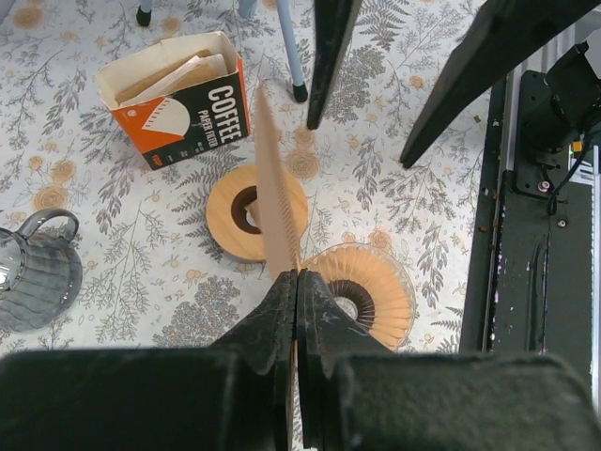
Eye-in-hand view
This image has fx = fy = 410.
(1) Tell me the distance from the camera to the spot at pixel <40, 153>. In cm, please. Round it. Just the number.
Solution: 52
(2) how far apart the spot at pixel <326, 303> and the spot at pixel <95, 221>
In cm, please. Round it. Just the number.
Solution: 47
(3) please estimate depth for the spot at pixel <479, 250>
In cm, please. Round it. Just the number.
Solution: 51
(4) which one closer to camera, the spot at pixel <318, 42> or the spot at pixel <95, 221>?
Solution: spot at pixel <318, 42>
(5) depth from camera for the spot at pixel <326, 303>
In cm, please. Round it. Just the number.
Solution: 11
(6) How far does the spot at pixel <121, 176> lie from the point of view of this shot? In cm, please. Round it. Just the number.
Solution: 51
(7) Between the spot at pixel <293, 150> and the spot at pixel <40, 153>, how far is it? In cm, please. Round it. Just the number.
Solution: 32
